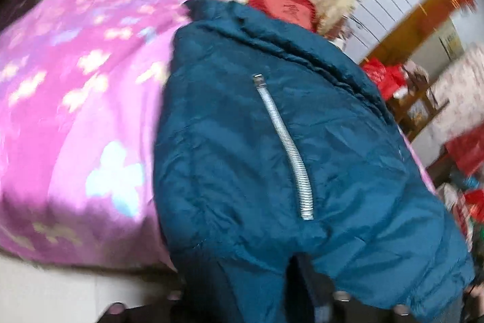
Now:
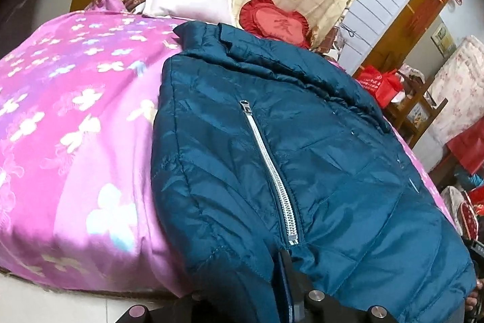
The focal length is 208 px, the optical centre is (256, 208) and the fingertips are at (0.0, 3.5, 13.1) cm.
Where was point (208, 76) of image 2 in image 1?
[221, 47]
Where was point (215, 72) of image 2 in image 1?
[228, 45]
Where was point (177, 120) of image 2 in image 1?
[192, 84]
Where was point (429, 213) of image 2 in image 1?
[434, 203]
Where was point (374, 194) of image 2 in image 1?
[384, 178]
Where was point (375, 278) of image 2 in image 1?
[382, 259]
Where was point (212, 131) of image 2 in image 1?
[228, 98]
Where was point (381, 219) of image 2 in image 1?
[389, 202]
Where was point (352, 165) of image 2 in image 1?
[363, 148]
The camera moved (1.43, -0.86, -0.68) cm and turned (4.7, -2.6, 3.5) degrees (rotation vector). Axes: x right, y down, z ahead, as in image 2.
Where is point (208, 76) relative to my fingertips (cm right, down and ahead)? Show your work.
In image 1: (221, 47)
Lens distortion: too large to triangulate
Depth ~ 19.7 cm
Right of the camera ~ -5.5 cm
Down from the camera ~ -14.9 cm
From the fingertips = (right, down, depth) - fingertips = (-5.5, -14.9, 19.7) - (0.0, 3.5, 13.1) = (-5.5, -18.4, 6.6) cm
Between the fingers? no
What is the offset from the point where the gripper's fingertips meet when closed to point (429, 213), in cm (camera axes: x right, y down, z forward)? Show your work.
In image 1: (434, 203)
Lens distortion: too large to triangulate
Depth ~ 14.1 cm
Right of the camera ~ 15.6 cm
Down from the camera ~ 0.5 cm
From the fingertips = (right, down, depth) - fingertips = (15.6, 0.5, 14.1) - (0.0, 3.5, 13.1) = (15.6, -3.0, 1.0) cm
Between the fingers? no
